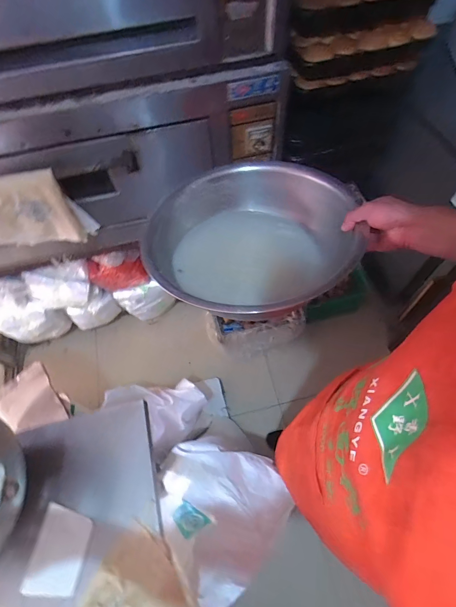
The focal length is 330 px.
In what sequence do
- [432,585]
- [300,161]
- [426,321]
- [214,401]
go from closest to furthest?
[432,585], [426,321], [300,161], [214,401]

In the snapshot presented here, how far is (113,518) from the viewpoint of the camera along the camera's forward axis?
1.997ft

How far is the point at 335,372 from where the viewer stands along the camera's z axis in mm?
1481

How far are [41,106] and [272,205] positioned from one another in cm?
59.6

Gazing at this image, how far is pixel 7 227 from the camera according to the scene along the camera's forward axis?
910mm

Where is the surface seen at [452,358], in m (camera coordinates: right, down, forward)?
(0.194, 0.048, 0.282)

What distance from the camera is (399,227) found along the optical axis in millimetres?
479

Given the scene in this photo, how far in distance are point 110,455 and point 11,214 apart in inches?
26.88

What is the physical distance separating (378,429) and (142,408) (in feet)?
1.671

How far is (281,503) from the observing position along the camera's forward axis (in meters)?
0.844

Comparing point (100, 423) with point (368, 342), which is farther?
point (368, 342)

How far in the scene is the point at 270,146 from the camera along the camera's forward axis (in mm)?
1032

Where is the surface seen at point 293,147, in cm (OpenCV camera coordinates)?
(24.0, -57.6, 119.7)

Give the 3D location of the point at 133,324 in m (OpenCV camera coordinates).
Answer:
(-0.495, 0.112, 1.699)

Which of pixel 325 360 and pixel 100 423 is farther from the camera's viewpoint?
pixel 325 360

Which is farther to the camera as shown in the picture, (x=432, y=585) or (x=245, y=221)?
(x=245, y=221)

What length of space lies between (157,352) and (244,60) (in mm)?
1207

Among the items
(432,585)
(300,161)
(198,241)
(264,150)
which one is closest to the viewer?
(432,585)

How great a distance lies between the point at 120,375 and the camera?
1.641m

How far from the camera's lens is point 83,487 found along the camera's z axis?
63.6cm

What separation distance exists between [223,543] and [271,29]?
1.236 meters

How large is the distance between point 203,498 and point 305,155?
122.1 cm

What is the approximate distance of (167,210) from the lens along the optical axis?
24.04 inches
